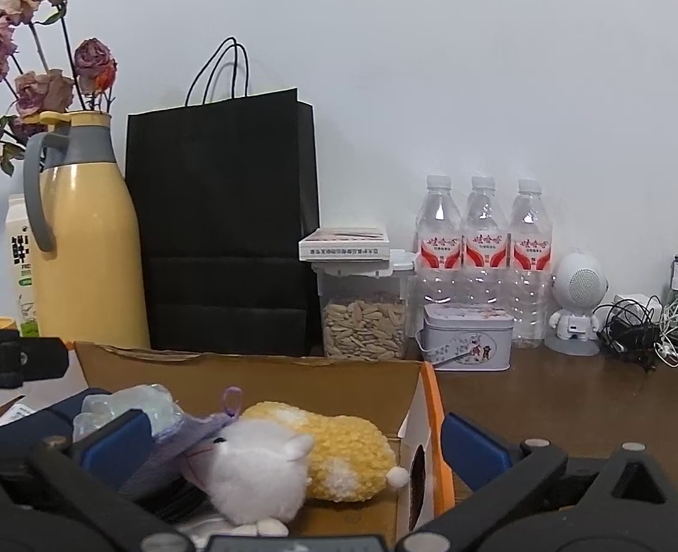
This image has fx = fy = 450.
> By how much does the camera's distance to the surface at (331, 303) exceed its distance to the surface at (59, 208), in centimetres?
11.5 cm
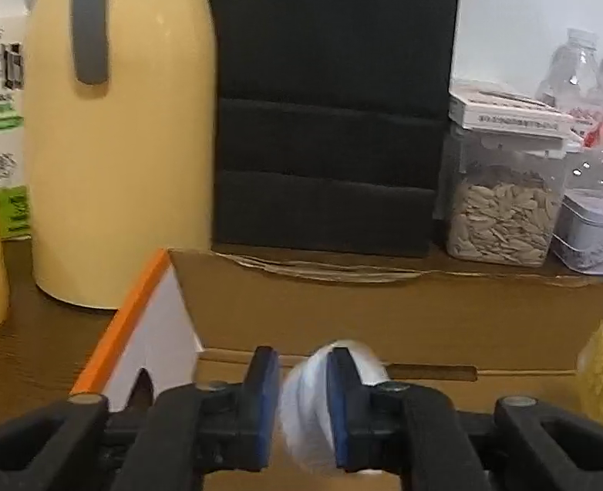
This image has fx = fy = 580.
> By how much does the camera's distance to the surface at (156, 97) exceed its distance to the surface at (381, 452), in centimetres?
24.4 cm
